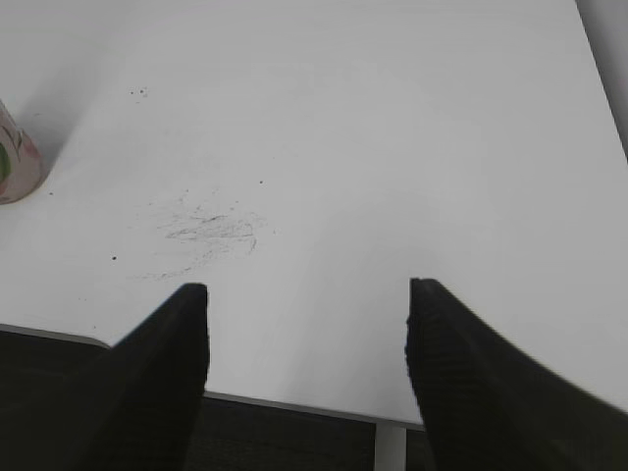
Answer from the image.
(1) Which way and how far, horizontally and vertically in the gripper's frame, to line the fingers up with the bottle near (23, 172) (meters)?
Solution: Left 0.234 meters and down 0.059 meters
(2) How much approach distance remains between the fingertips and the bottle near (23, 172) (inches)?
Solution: 11.4 inches
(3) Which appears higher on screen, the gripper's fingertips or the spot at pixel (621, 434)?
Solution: The gripper's fingertips
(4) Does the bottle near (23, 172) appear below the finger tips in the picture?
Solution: No
